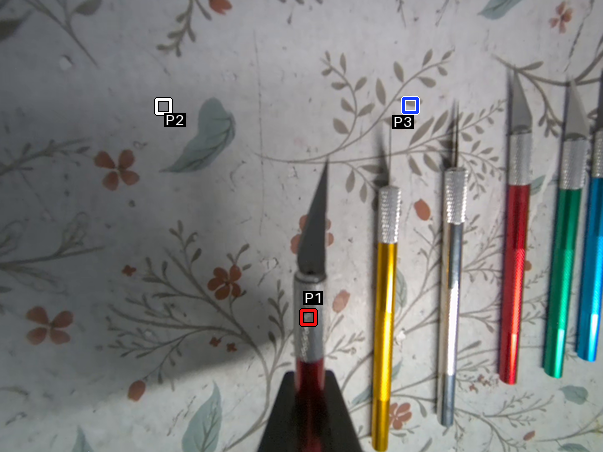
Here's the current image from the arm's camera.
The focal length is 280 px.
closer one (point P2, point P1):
point P1
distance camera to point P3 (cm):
10.5
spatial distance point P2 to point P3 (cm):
8.7
